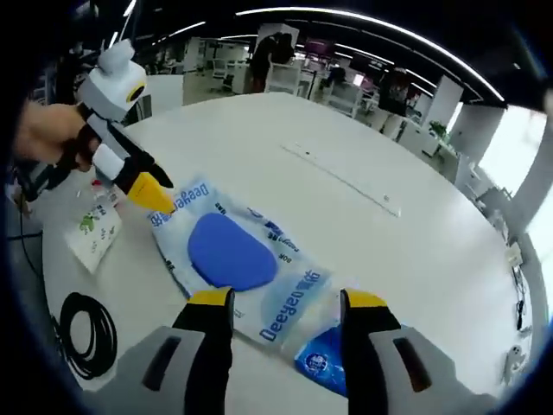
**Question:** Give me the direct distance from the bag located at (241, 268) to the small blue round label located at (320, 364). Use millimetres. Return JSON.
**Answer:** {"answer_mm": 127}

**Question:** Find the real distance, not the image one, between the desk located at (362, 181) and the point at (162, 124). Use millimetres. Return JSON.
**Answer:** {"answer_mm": 554}

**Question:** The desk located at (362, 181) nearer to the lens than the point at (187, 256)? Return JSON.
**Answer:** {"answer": false}

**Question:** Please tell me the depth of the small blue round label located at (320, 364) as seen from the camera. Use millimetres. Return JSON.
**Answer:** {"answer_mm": 123}

